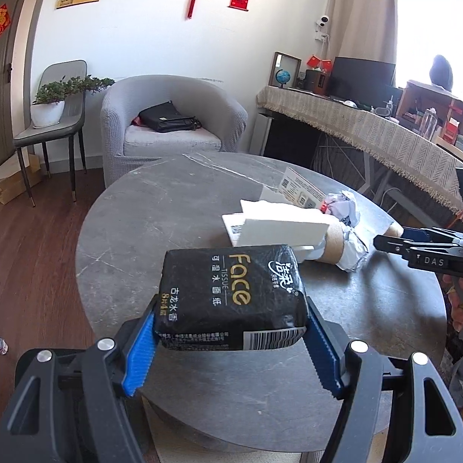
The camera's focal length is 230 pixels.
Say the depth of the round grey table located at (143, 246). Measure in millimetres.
About 201 millimetres from the camera.
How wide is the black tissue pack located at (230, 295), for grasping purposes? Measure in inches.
Probably around 2.7 inches.
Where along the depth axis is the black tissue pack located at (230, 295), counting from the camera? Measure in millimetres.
Roughly 102 millimetres from the viewpoint.
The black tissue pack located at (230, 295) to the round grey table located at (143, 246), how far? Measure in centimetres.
About 12.8 centimetres apart.
